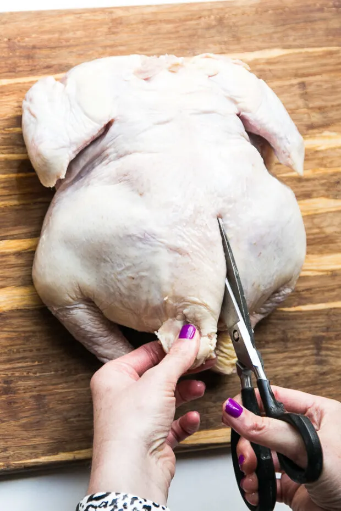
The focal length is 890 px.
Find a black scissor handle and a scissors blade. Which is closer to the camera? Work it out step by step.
Black scissor handle: pixel (304, 434), depth ≈ 59.6 cm
Scissors blade: pixel (234, 287), depth ≈ 69.8 cm
Comparison: 59.6 < 69.8
Closer to the camera: black scissor handle
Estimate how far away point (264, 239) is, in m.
0.721
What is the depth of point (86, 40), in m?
0.890
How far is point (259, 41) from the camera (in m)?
0.914
